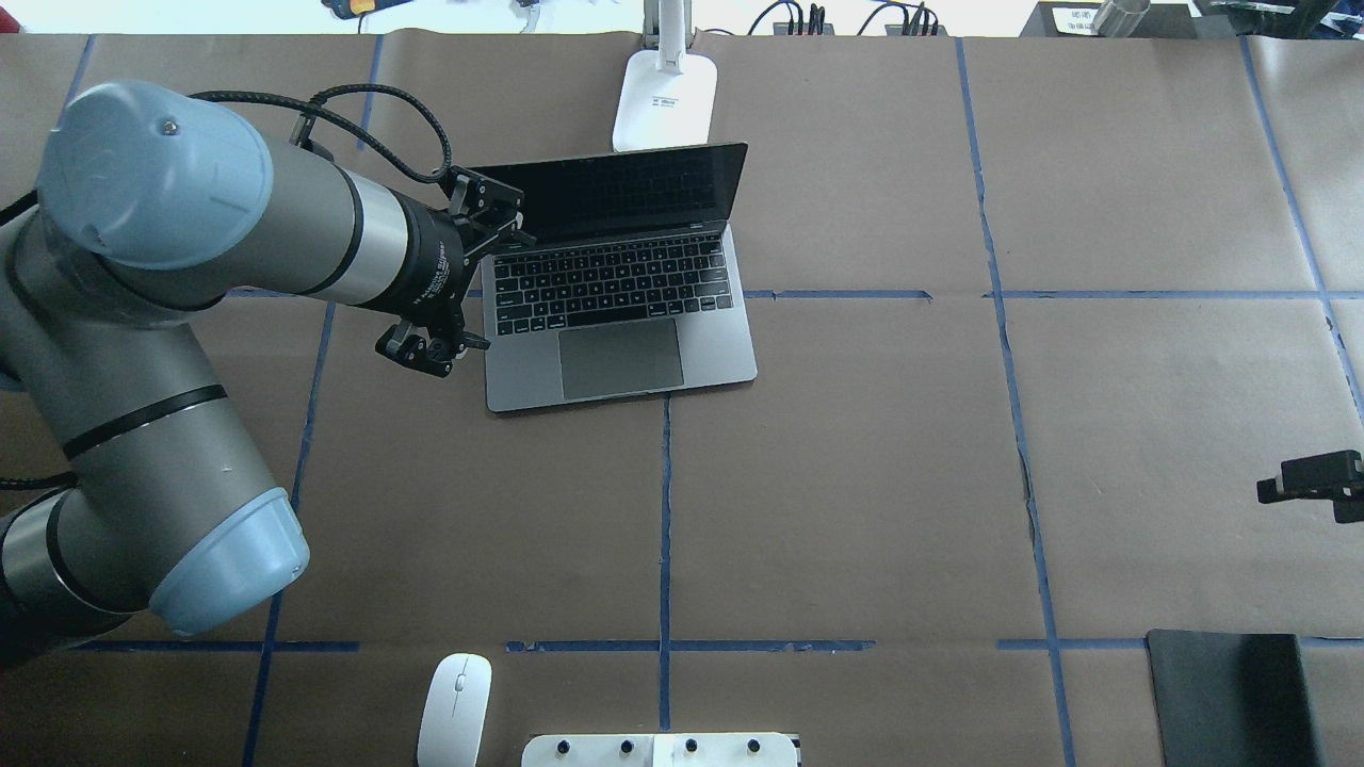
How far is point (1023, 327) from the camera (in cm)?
88.7
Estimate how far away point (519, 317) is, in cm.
87.3
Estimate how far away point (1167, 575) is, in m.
0.790
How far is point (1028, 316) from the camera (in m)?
0.891
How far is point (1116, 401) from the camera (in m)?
0.853
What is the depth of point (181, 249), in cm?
31.5
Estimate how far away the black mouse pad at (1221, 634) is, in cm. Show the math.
Real size ≈ 14.8 cm
Edge pixels: (1146, 633), (1296, 634)
Apparent size = √((1296 - 1146)² + (634 - 633)²) = 150 px
Focal length ≈ 750 px
Distance from the camera = focal length × real size / apparent size = 750 × 14.8 / 150 = 74.0 cm
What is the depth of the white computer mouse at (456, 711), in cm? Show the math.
Real size ≈ 5.8 cm
Edge pixels: (426, 706), (487, 716)
Apparent size = √((487 - 426)² + (716 - 706)²) = 62 px
Distance from the camera = focal length × real size / apparent size = 750 × 5.8 / 62 = 70.2 cm
